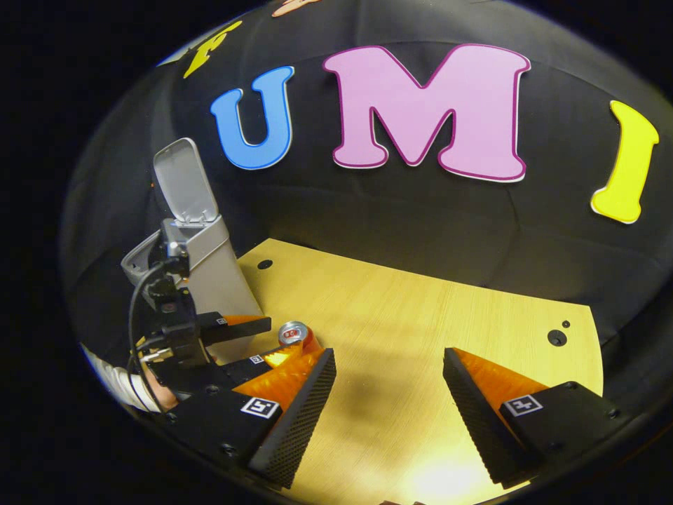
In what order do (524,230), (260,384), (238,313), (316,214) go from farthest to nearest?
(316,214) → (238,313) → (524,230) → (260,384)

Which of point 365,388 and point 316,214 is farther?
point 316,214

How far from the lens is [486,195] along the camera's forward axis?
0.327 metres

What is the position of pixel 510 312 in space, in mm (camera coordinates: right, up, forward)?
(421, -171, 411)

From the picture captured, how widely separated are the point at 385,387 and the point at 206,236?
44.4cm

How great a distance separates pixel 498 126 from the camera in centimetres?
22.7

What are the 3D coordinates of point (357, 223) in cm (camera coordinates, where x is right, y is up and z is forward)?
(5.3, 8.4, 56.1)

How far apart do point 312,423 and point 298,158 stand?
1.784 ft

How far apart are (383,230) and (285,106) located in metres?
0.415

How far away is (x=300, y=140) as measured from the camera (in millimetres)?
449

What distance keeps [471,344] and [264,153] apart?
71.5cm

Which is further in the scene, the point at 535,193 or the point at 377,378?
the point at 377,378

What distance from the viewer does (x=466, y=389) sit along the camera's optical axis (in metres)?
0.078

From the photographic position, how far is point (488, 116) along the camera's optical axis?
0.225 m

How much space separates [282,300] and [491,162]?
0.608m

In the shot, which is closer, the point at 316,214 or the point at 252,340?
the point at 252,340

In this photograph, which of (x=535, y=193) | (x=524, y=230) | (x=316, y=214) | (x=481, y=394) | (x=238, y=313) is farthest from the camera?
(x=316, y=214)

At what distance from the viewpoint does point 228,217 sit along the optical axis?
0.746 metres

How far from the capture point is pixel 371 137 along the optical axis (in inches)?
14.33

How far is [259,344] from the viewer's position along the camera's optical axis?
1.559 ft

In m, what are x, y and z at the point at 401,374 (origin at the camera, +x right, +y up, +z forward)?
(0.113, -0.269, 0.360)

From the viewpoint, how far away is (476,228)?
389 millimetres

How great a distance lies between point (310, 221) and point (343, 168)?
0.788 ft
